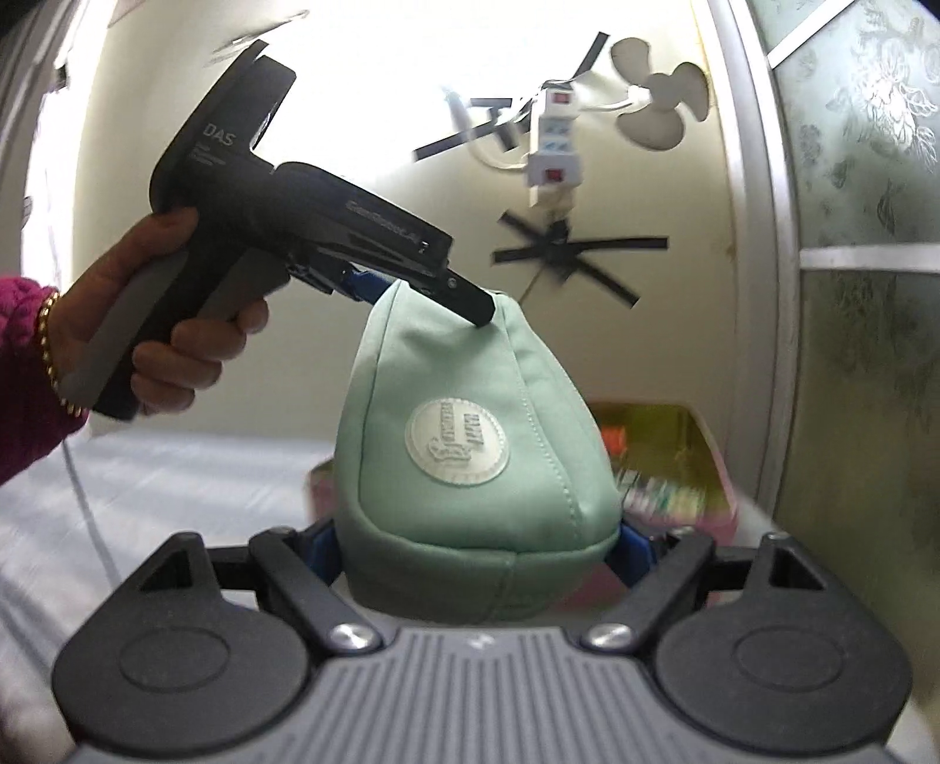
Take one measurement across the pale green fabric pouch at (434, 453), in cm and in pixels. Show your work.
Physical span ≈ 7.4 cm
Opposite edges: (337, 442), (611, 475)
Span in pixels = √((611 − 337)² + (475 − 442)²) = 276 px
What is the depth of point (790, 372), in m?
0.43
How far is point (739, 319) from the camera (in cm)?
49.1
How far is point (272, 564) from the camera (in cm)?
7.5
